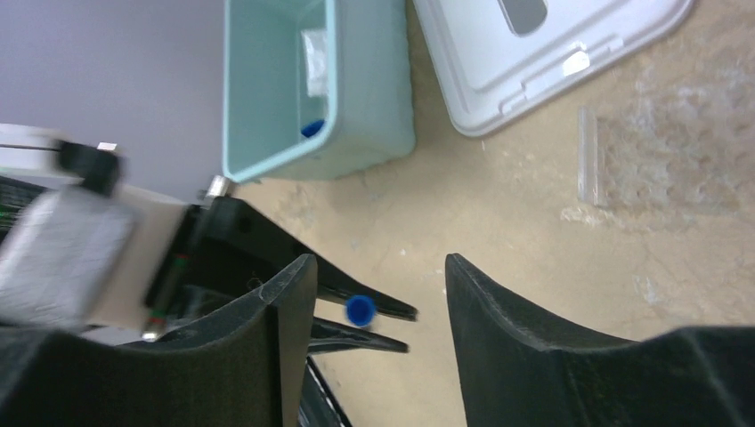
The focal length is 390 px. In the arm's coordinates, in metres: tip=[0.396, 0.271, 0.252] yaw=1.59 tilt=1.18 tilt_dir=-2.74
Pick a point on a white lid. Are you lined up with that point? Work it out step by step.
White lid: pixel (515, 48)
Going straight down, the gripper lands at: (576, 265)
Error right in the picture ≈ -0.035 m
Error up in the picture ≈ 0.204 m
Picture right, in the arm's axes = (cos(yaw), sin(yaw)) = (cos(1.59), sin(1.59)) = (-0.019, 1.000)
Picture up, in the arm's axes = (-sin(yaw), cos(yaw)) = (-1.000, -0.019)
Move = error right * picture right + error up * picture up = -0.035 * (-0.019, 1.000) + 0.204 * (-1.000, -0.019) = (-0.203, -0.039) m
Goal = tip + move = (0.396, 0.271) + (-0.203, -0.039) = (0.193, 0.232) m
Distance to move = sqrt((-0.203)^2 + (-0.039)^2) = 0.207 m
Lined up (within 0.02 m)? 0.207 >= 0.02, so no
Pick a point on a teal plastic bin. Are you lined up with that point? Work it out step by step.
Teal plastic bin: pixel (365, 137)
Going straight down, the gripper lands at: (576, 265)
Error right in the picture ≈ -0.155 m
Error up in the picture ≈ 0.124 m
Picture right, in the arm's axes = (cos(yaw), sin(yaw)) = (cos(1.59), sin(1.59)) = (-0.019, 1.000)
Picture up, in the arm's axes = (-sin(yaw), cos(yaw)) = (-1.000, -0.019)
Move = error right * picture right + error up * picture up = -0.155 * (-0.019, 1.000) + 0.124 * (-1.000, -0.019) = (-0.121, -0.157) m
Goal = tip + move = (0.396, 0.271) + (-0.121, -0.157) = (0.275, 0.114) m
Distance to move = sqrt((-0.121)^2 + (-0.157)^2) = 0.198 m
Lined up (within 0.02 m)? 0.198 >= 0.02, so no
